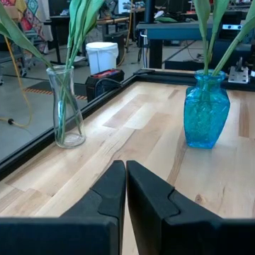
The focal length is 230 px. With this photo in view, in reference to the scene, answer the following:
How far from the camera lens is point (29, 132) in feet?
7.20

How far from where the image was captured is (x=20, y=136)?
6.967 feet

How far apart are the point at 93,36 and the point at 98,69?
2030mm

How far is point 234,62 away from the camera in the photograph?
98.2cm

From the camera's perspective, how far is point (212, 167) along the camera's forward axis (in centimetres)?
36.5

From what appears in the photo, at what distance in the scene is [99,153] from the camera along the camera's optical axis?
398 millimetres

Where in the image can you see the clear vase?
(66, 106)

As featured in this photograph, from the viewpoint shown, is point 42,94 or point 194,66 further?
point 42,94

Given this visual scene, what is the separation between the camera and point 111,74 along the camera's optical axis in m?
2.48

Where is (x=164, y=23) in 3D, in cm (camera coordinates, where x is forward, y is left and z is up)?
(106.4, -16.3, 47.2)

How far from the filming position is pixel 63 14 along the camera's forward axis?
4067 millimetres

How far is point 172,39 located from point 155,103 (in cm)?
56.6

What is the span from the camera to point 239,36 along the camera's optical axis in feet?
1.18

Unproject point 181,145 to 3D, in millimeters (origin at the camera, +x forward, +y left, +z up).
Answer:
(422, -96, -32)

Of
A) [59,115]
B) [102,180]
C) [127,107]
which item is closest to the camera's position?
[102,180]

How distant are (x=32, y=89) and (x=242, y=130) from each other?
3429mm

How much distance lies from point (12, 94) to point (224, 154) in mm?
3422
